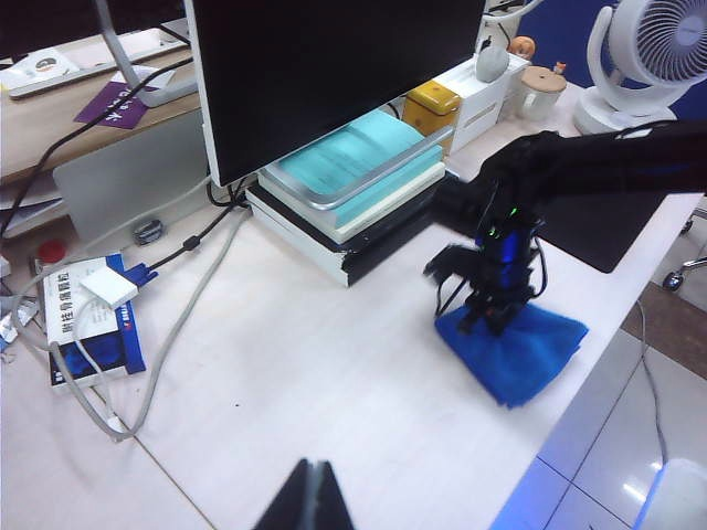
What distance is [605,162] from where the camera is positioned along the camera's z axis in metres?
0.42

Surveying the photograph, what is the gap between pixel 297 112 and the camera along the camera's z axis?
0.60 metres

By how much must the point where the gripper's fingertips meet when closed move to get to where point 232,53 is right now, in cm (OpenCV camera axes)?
(-11.5, -24.0, 38.4)

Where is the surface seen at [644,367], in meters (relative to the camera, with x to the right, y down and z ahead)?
(0.991, 0.355, 1.776)

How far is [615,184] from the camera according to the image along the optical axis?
1.395 feet

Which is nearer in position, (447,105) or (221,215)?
(221,215)

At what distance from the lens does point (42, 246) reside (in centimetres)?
70.6

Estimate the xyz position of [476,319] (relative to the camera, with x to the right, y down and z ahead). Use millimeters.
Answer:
(140, 66, 620)

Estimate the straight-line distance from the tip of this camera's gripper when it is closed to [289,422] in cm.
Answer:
51.1

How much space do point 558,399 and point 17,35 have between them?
2.684 ft

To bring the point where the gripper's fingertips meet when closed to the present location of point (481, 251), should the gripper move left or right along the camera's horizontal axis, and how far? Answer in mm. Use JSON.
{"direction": "right", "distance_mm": 145}

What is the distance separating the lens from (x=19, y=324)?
62.6 centimetres

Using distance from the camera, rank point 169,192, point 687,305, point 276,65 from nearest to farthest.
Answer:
point 276,65 → point 169,192 → point 687,305

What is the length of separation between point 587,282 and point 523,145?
37.6cm

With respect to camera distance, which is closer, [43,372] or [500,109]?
[43,372]

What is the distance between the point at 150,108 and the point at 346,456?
0.56m

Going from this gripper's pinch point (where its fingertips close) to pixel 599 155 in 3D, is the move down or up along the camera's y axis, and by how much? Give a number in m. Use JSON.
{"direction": "up", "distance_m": 0.132}

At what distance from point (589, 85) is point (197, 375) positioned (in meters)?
1.14

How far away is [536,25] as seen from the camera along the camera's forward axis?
125.9cm

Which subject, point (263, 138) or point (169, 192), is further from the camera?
point (169, 192)

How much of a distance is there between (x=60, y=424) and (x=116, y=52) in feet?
1.67

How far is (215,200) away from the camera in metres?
0.81

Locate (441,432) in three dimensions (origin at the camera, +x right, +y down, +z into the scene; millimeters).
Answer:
(92, 194, 588)

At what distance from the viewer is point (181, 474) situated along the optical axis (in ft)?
1.74

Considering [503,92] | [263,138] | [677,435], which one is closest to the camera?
[263,138]

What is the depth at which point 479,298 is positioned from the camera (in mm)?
611

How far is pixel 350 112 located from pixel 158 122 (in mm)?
270
